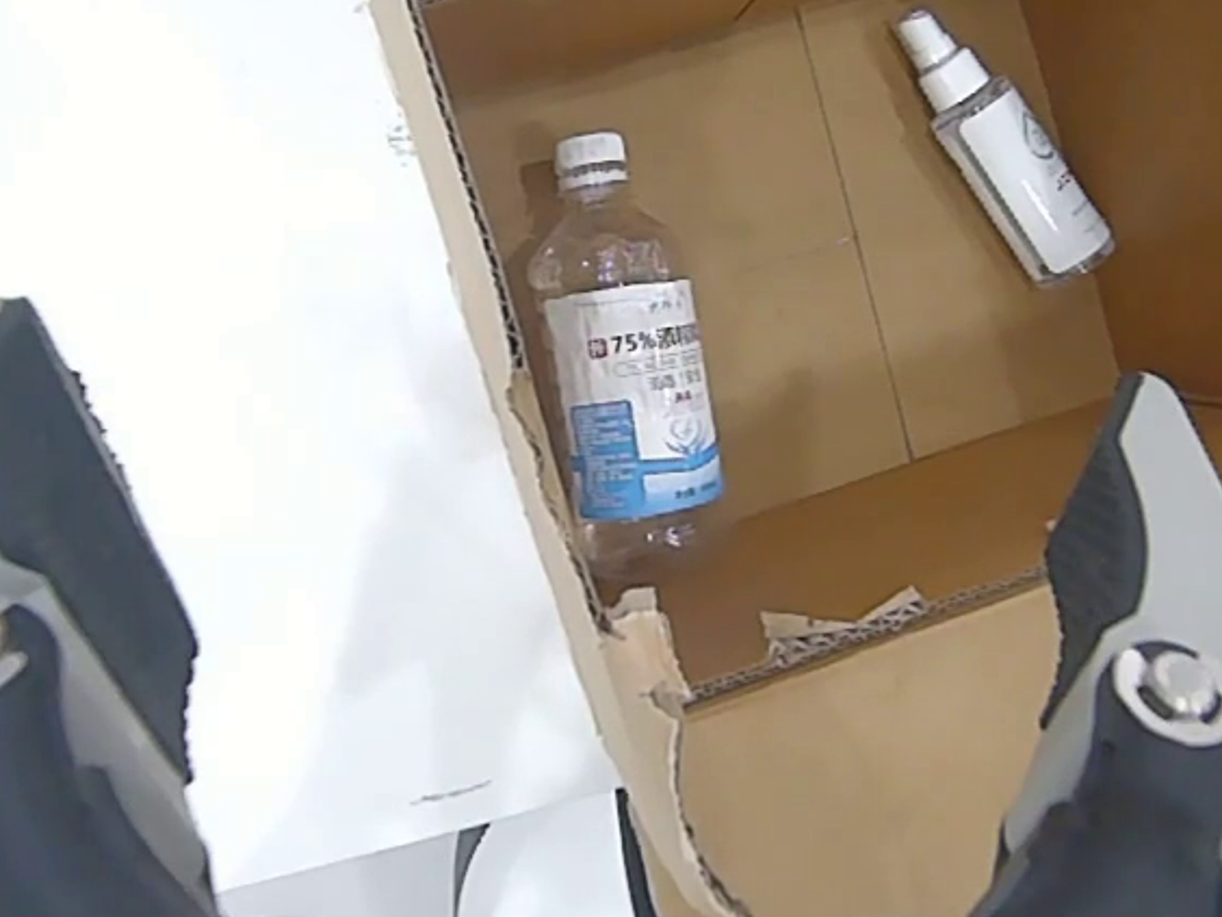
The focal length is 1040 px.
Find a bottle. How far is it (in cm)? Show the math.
Pixel: (986, 131)
Edges: (911, 11), (1081, 270)
Size in pixels = √((1081 - 911)² + (270 - 11)²) = 310 px
True size ≈ 13.9 cm
Distance from the camera = focal length · true size / size in pixels = 1040 · 13.9 / 310 = 46.6 cm
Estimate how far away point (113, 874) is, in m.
0.070
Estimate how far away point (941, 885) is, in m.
0.297
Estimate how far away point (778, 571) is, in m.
0.398
